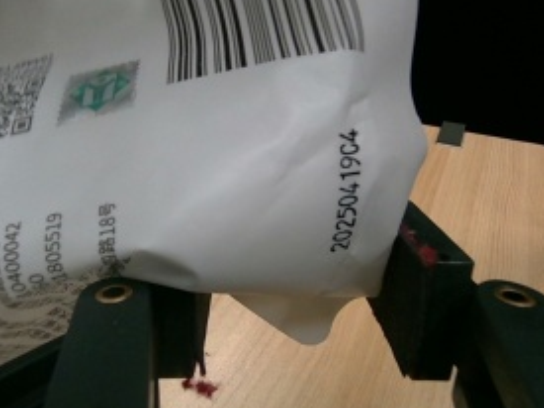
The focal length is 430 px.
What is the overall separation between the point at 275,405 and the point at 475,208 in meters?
0.20

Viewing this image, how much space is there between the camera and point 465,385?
0.07 metres

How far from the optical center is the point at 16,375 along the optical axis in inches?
2.32

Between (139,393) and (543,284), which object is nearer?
(139,393)

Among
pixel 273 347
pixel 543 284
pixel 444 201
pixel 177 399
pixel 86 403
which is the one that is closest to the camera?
pixel 86 403

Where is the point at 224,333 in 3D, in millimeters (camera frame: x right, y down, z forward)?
(-24, 66, 216)

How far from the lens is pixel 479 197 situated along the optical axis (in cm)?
32.2

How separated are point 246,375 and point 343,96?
6.58 inches

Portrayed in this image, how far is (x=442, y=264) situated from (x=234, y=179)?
1.40 inches

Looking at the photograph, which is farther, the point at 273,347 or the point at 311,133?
the point at 273,347

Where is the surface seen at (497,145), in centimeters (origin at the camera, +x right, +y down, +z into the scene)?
(19.6, -5.1, 38.5)

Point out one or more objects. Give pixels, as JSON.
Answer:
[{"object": "bag", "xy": [153, 131]}]

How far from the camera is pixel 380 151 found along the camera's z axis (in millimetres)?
64

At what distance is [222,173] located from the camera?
0.201 feet

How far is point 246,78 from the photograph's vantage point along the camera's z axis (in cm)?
6.5

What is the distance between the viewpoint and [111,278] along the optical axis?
0.07 meters

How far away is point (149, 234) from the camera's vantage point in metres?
0.06
